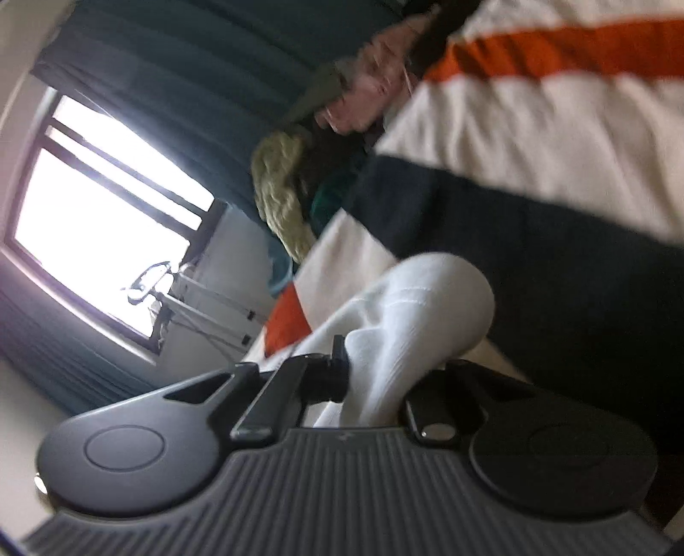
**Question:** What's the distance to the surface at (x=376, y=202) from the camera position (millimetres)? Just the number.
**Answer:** 331

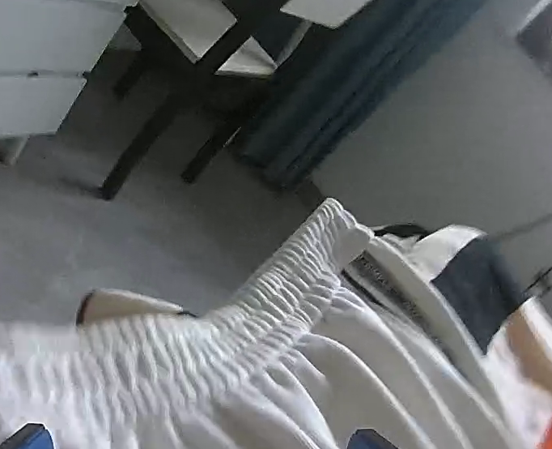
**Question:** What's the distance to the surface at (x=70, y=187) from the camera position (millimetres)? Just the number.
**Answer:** 1375

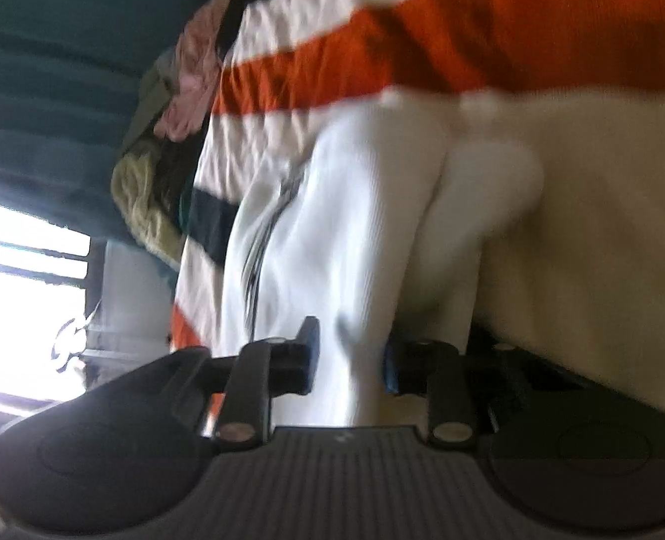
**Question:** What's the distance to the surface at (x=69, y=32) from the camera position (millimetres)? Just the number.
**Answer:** 1104

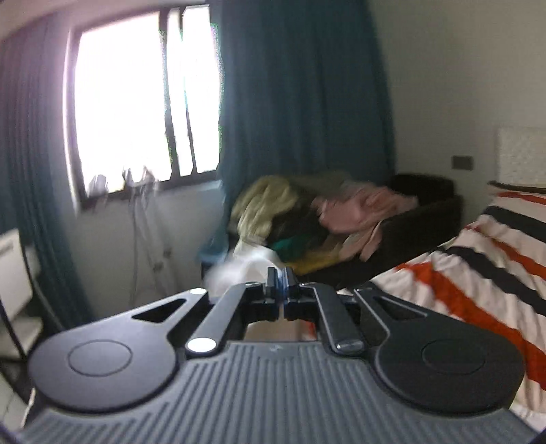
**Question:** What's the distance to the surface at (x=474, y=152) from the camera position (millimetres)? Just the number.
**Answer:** 1177

